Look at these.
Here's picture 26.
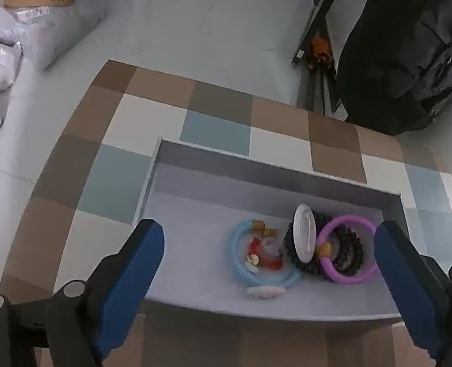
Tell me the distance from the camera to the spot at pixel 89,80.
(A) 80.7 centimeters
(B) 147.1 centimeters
(A) 80.7 centimeters
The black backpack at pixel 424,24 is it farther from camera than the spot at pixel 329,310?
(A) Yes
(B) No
(A) Yes
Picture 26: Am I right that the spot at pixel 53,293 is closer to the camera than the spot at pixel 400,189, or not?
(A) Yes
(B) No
(A) Yes
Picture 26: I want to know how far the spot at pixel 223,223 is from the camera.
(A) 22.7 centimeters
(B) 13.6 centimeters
(A) 22.7 centimeters
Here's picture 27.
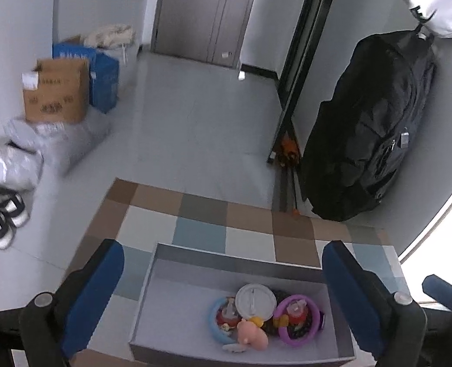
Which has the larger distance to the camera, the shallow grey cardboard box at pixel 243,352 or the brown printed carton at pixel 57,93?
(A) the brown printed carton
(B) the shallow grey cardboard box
(A) the brown printed carton
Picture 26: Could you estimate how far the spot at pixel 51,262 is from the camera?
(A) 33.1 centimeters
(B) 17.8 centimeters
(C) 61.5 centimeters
(B) 17.8 centimeters
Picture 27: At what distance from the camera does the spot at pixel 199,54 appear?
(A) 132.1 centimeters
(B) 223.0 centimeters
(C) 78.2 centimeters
(B) 223.0 centimeters
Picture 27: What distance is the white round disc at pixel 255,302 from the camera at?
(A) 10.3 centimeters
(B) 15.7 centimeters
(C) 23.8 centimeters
(C) 23.8 centimeters
